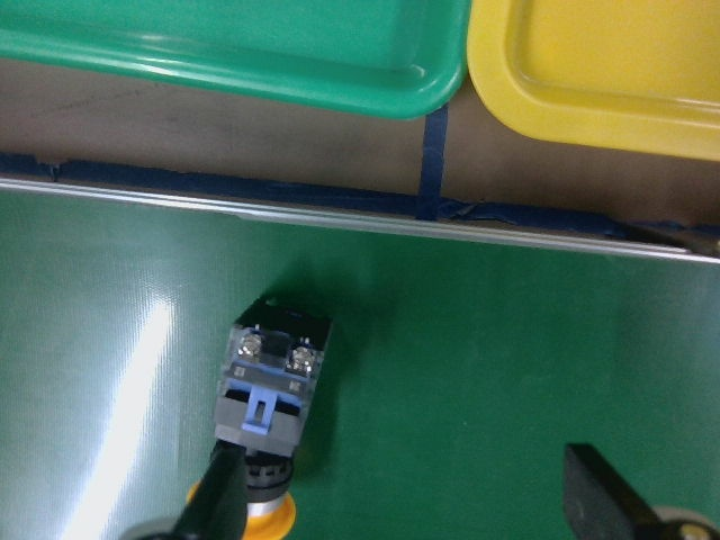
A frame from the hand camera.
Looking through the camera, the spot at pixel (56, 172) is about 25.0 cm away.
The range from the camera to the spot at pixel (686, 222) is 24.1 cm.
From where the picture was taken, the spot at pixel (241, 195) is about 24.7 cm away.
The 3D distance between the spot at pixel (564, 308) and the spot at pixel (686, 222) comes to 10.8 cm.
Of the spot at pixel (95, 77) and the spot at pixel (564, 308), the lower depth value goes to the spot at pixel (564, 308).
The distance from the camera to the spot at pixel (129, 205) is 18.0 cm.
